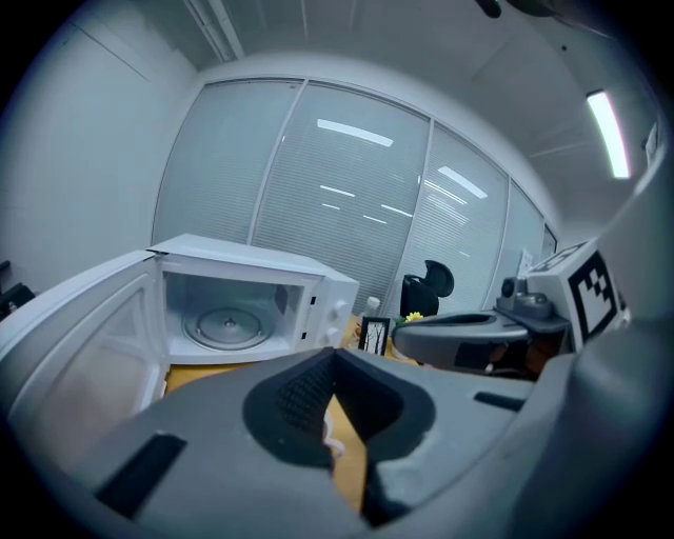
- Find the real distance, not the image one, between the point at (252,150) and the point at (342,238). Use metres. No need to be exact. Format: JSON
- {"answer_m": 0.95}
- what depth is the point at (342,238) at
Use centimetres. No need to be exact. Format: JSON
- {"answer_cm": 107}
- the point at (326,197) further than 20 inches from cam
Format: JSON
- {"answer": true}
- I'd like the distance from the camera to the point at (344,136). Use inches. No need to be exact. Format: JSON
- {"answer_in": 38}
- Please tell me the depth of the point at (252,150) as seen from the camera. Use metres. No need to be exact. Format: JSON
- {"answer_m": 0.92}
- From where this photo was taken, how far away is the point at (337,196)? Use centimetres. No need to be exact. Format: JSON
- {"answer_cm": 102}
